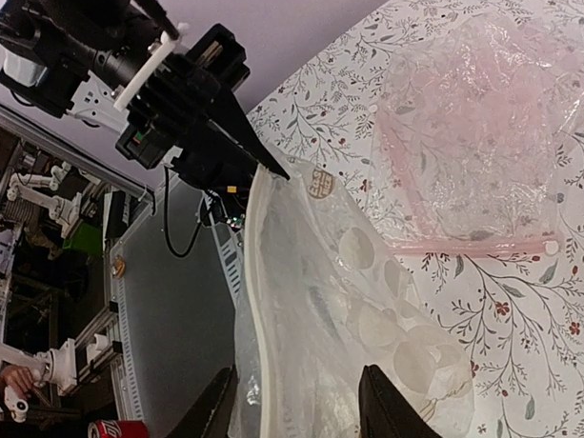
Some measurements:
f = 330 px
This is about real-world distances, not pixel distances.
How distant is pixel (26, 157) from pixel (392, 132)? 93.9 centimetres
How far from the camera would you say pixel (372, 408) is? 7.6 centimetres
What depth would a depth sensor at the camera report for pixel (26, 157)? 69.9 centimetres
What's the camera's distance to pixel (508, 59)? 37.6 centimetres
